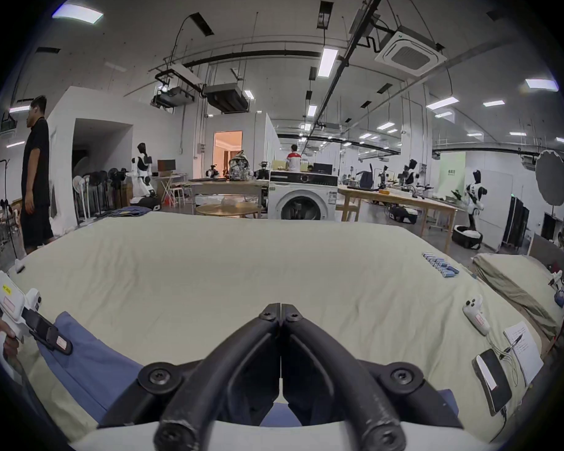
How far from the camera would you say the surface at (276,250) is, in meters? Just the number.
0.615
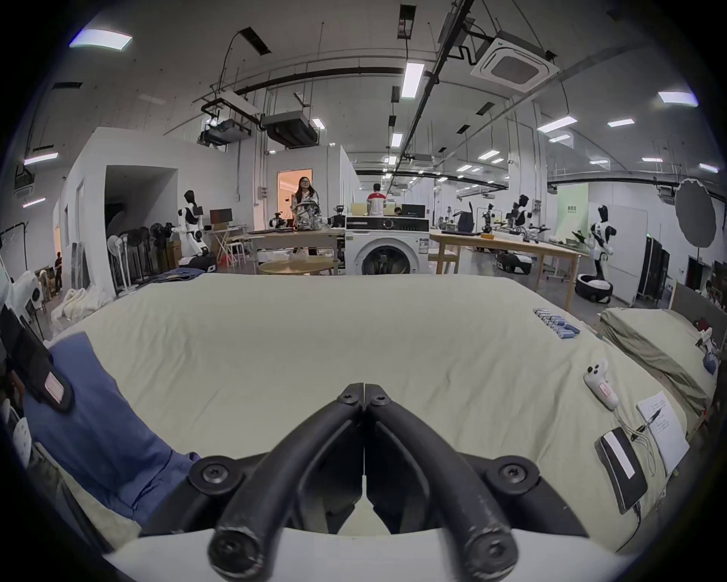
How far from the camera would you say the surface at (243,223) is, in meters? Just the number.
5.431
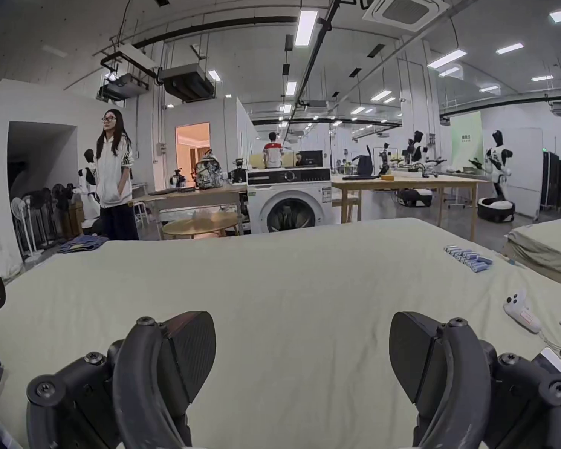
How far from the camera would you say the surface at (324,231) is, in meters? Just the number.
0.969
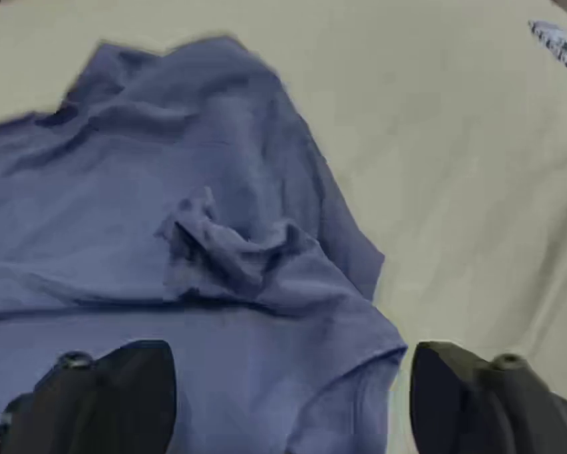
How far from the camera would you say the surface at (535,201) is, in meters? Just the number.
0.248
